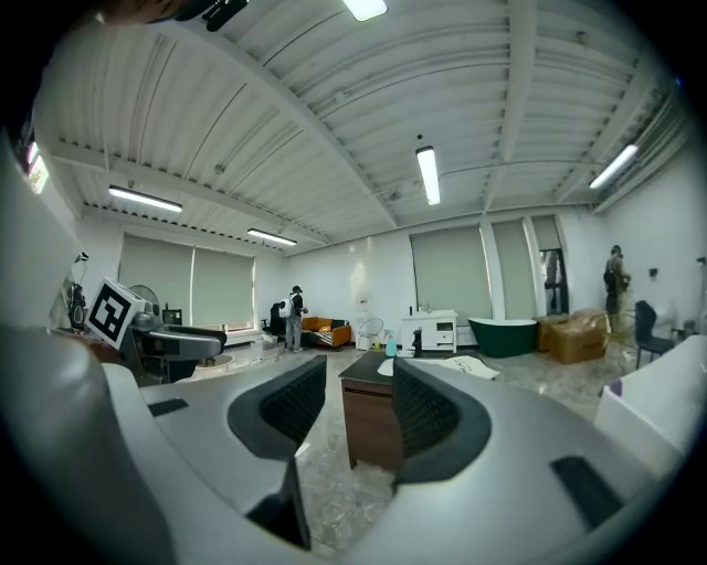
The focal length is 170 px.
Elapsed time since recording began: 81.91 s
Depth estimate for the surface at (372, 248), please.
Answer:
3.99 m
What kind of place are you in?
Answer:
You could call it a large indoor room with white walls and a shiny, stone-patterned floor.
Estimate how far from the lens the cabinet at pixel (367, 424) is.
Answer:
0.76 m
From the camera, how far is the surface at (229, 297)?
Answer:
3.90 m
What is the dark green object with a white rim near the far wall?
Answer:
A bathtub
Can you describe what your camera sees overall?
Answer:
A wide fisheye view shows a bright room with white walls, a white ribbed ceiling and long light fixtures. Two people stand towards the back, among furniture that includes an orange sofa, a green bathtub, a white cabinet and cardboard boxes. Two dark, textured gripper fingers are in the foreground.
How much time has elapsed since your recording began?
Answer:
81.91 s
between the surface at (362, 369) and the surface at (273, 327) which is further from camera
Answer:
the surface at (273, 327)
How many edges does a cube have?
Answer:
12 edges
